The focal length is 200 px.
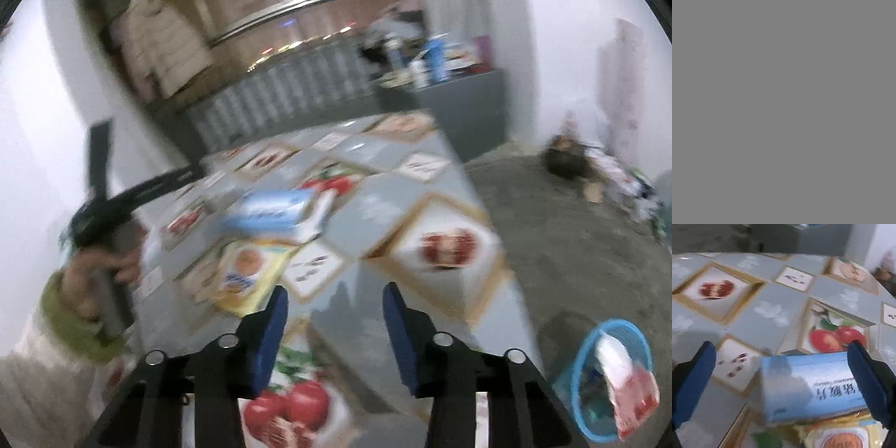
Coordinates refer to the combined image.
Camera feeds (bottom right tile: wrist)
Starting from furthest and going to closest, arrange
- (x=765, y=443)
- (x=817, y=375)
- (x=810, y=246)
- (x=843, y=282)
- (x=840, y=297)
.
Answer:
(x=810, y=246) > (x=843, y=282) > (x=840, y=297) > (x=817, y=375) > (x=765, y=443)

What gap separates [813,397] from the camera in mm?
190

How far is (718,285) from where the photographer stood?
1.071ft

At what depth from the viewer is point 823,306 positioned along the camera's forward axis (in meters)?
0.33

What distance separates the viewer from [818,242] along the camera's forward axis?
92.2 centimetres

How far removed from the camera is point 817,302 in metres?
0.33

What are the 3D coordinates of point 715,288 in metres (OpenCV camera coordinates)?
(-0.116, -0.078, 0.320)

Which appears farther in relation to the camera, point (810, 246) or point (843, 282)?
point (810, 246)

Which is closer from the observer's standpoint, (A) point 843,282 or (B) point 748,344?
(B) point 748,344

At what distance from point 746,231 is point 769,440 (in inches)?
73.33

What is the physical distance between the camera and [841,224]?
38.53 inches

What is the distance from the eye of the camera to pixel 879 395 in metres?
0.08

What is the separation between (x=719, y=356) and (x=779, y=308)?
12.3 centimetres

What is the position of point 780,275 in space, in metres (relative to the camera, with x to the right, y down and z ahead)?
(-0.006, -0.115, 0.368)

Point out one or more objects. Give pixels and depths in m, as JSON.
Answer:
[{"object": "bench", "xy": [690, 326], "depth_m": 0.260}, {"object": "grey cabinet", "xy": [804, 234], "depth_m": 0.807}, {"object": "blue-and-white box", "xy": [807, 388], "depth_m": 0.195}]

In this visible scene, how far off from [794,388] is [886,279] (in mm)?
1223

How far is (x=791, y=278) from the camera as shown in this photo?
14.40 inches
